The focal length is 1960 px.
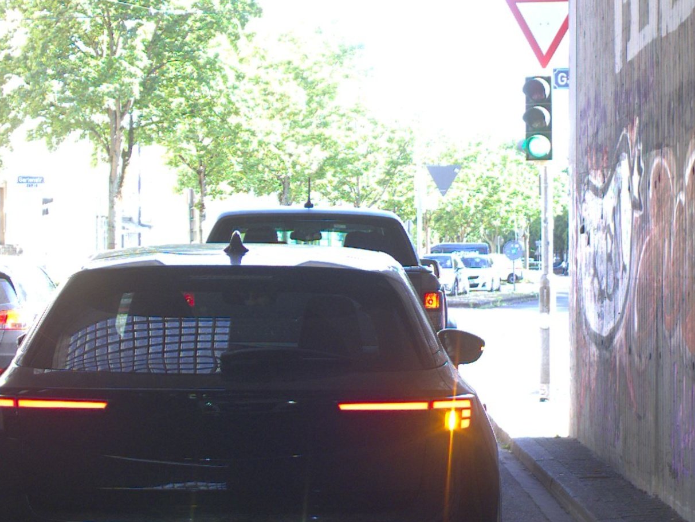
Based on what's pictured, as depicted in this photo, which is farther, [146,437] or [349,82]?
[349,82]

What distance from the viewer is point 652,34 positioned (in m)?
12.0

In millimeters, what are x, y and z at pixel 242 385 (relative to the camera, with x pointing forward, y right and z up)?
(5887, -315, -370)

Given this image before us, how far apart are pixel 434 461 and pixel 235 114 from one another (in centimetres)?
5655

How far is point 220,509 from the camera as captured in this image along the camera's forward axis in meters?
5.84

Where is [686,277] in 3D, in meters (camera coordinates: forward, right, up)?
(10.76, 1.86, -0.09)

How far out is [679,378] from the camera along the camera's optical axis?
10.9m

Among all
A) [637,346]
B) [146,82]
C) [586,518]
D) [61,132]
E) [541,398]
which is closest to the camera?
[586,518]

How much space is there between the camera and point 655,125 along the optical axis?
11.7 meters

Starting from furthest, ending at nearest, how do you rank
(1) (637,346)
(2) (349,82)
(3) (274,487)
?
(2) (349,82), (1) (637,346), (3) (274,487)

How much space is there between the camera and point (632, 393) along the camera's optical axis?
41.7 ft

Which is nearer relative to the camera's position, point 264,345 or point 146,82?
point 264,345

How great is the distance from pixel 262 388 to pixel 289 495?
325 mm

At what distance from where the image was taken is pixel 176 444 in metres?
5.83

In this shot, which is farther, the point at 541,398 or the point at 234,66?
the point at 234,66

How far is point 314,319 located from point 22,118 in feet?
180

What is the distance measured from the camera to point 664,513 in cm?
1073

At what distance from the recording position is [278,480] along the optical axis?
585cm

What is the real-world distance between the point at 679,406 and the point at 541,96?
801 cm

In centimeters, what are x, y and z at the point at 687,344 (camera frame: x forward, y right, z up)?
(1076, 187, -46)

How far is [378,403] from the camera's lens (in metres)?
5.92

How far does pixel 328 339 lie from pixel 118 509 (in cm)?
82

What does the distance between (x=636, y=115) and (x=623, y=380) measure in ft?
5.97
